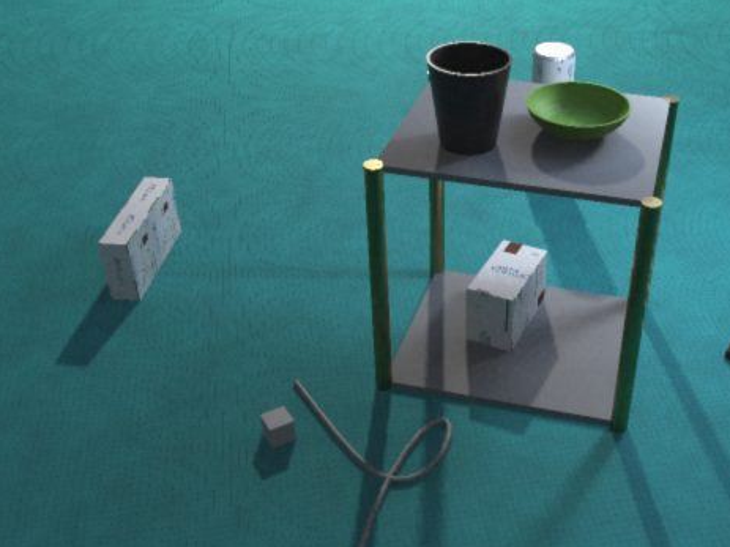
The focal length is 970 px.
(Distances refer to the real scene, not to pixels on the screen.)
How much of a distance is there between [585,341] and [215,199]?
67.3 cm

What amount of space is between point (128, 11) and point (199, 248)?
1.049 metres

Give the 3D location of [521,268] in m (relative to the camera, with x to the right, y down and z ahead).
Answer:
(0.204, -0.006, 1.258)

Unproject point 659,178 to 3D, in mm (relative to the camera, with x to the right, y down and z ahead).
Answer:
(373, -120, 1203)

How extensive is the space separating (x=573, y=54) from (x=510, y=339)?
0.505 m

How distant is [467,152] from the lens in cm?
104.8

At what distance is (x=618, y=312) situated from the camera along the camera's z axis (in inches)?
51.37

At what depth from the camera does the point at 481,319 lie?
1.243m

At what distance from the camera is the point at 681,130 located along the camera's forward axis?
69.31 inches

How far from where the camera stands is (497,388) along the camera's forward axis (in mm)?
1192

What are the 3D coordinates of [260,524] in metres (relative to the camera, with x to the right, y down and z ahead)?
(-0.110, 0.268, 1.050)

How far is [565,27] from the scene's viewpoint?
2191 mm

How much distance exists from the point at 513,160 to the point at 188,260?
2.002 ft

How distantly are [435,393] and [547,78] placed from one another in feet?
1.864

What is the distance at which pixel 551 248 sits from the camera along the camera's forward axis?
145.7cm

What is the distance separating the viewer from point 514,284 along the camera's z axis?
1230mm

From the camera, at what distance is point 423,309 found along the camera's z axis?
133.3 centimetres
